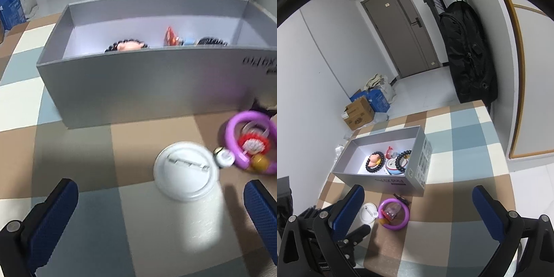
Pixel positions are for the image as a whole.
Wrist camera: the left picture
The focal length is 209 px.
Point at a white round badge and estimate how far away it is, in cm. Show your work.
Position in the image: (186, 171)
Edges: (159, 154), (211, 189)
Size in pixels = √((211 - 159)² + (189 - 154)²) = 63 px
Physical size ≈ 4.2 cm
Distance from the camera = focal length × physical size / size in pixels = 209 × 4.2 / 63 = 13.9 cm
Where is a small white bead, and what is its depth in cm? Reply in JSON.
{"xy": [225, 158], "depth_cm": 12.9}
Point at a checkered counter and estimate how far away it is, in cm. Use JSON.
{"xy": [79, 159], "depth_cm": 13.6}
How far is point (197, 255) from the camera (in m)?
0.103
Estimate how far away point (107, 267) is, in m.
0.097
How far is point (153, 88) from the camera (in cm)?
13.0
